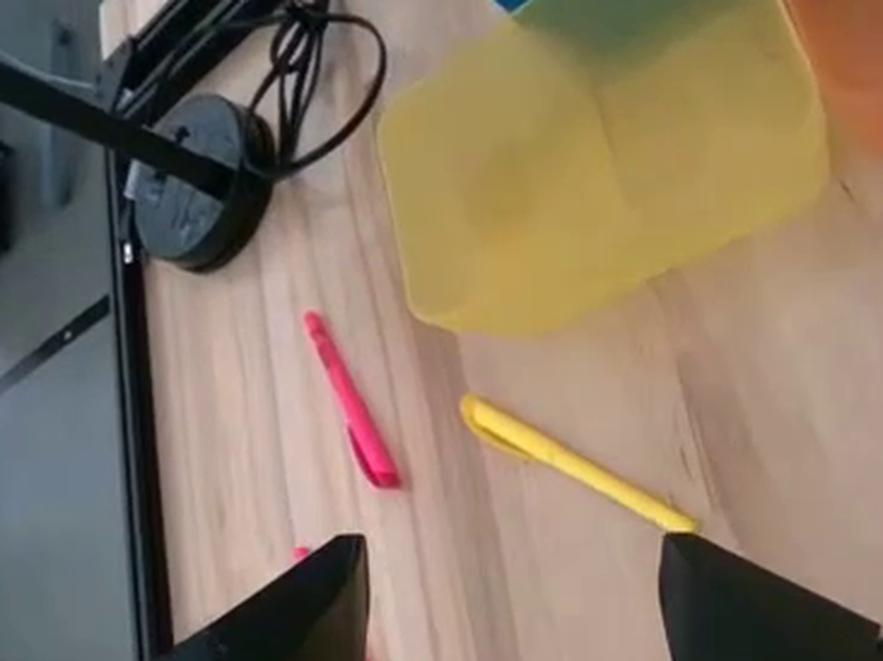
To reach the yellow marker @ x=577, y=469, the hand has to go right.
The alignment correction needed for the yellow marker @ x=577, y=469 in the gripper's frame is 4.8 centimetres right and 8.2 centimetres down.
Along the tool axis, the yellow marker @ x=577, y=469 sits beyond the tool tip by 24.2 centimetres.
